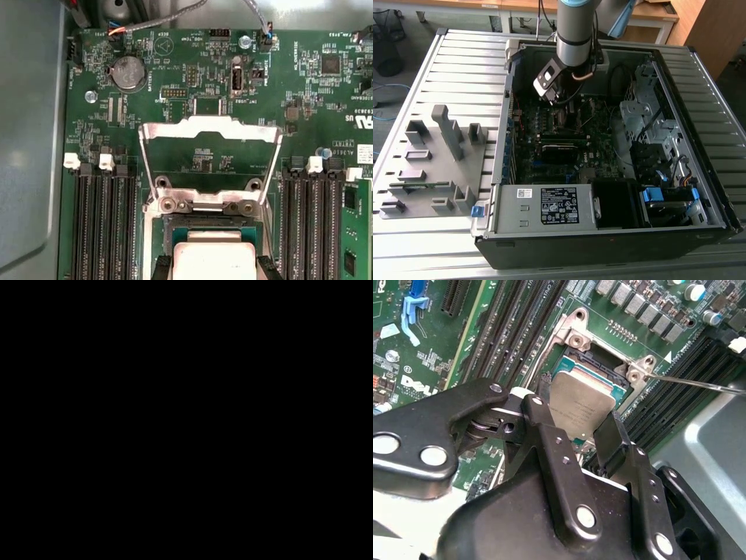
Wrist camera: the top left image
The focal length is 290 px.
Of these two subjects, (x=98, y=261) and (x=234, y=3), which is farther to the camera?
(x=234, y=3)

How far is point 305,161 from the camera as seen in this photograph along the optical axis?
6.60 inches

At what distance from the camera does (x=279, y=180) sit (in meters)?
0.172

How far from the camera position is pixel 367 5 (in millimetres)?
191

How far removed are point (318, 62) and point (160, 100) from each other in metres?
0.099

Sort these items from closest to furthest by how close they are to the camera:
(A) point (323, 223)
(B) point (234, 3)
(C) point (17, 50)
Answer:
(C) point (17, 50) → (A) point (323, 223) → (B) point (234, 3)

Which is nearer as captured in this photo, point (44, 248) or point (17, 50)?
point (17, 50)

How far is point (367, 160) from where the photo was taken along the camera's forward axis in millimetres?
169

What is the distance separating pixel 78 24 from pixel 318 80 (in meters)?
0.151

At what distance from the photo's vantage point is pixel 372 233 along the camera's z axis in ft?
0.545

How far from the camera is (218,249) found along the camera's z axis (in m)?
0.144

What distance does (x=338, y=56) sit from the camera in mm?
175

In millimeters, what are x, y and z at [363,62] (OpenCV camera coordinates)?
(107, -47, 174)

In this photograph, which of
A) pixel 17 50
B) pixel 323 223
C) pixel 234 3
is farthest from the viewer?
pixel 234 3

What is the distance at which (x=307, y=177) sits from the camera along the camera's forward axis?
16.4 centimetres

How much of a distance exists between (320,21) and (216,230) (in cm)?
15.2

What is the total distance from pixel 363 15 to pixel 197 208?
0.548 feet

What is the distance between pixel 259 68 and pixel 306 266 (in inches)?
4.74

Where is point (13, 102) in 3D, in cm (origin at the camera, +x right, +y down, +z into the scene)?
(-8.3, -1.8, 14.1)

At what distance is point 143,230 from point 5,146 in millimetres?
87

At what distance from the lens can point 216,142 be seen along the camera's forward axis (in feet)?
0.580

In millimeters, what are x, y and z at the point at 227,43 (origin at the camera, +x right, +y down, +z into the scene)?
(26, -60, 181)

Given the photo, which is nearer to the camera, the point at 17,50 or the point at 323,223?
the point at 17,50
